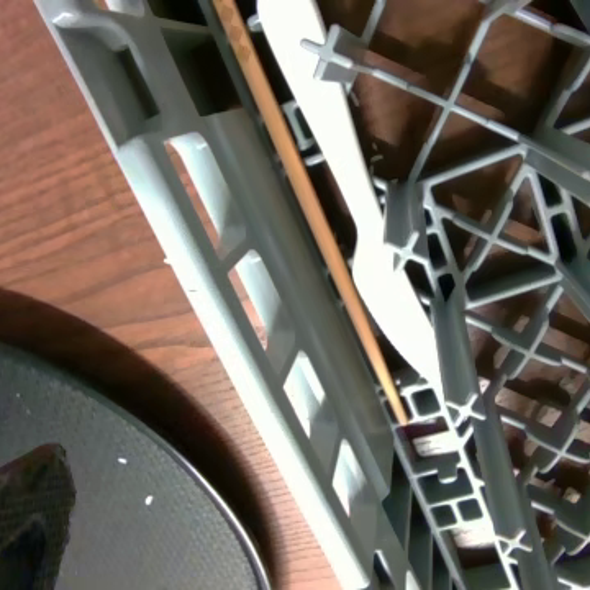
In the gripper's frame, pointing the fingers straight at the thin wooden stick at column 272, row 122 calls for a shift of 27 mm to the left and 46 mm up.
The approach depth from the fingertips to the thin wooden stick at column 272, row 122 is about 140 mm.
